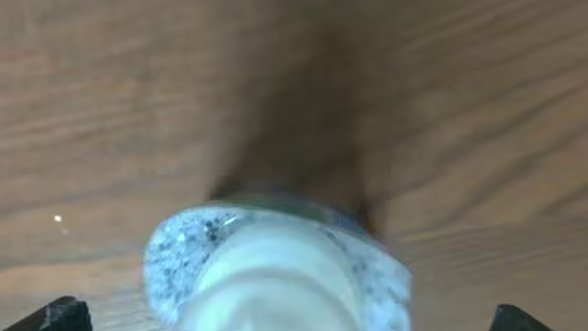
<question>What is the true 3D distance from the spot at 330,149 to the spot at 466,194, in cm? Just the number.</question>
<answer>6.7</answer>
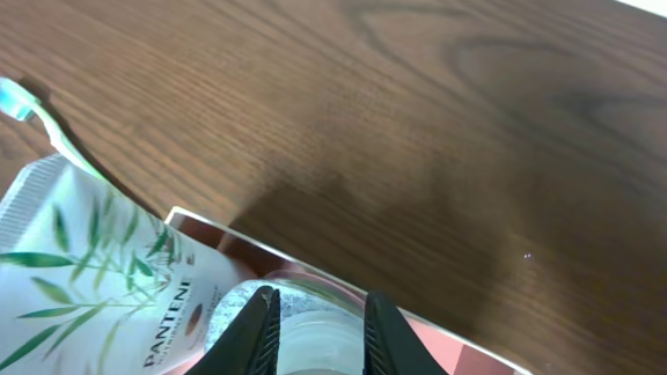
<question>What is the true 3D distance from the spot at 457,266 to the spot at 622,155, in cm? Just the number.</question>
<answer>15.2</answer>
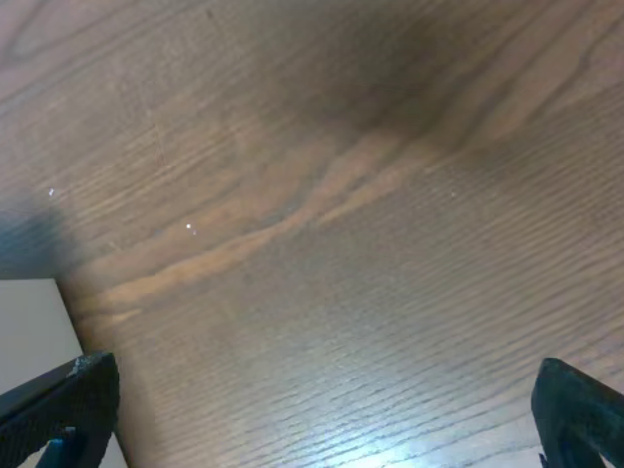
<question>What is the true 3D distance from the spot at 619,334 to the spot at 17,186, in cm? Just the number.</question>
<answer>42.9</answer>
